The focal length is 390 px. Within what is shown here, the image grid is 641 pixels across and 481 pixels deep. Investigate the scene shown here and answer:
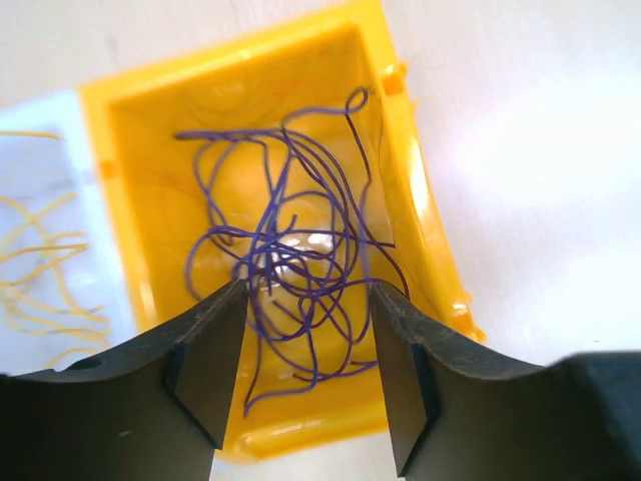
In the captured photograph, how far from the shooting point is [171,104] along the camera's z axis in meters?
0.17

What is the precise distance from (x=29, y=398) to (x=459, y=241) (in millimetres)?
206

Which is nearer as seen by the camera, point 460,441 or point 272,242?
point 460,441

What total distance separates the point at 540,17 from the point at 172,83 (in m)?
0.20

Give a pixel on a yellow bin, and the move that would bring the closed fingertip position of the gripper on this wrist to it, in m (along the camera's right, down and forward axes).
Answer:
[421,230], offset (0.042, -0.022, -0.003)

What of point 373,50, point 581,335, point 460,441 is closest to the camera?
point 460,441

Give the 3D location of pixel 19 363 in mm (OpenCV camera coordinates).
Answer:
(-196, 75, 250)

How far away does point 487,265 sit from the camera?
217 mm

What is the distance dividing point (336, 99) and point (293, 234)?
7.6 cm

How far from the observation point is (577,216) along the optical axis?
0.694ft

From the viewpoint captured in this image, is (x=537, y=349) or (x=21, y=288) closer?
(x=537, y=349)

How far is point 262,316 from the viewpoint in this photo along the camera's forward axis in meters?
0.23

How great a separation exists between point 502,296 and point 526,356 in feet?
0.12

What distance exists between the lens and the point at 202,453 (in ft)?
0.32

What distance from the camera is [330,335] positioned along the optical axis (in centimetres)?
22.3

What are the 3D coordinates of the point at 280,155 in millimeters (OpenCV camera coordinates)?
(-24, -52, 224)

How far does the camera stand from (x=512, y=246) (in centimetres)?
21.5

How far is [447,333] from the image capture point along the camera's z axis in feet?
0.31
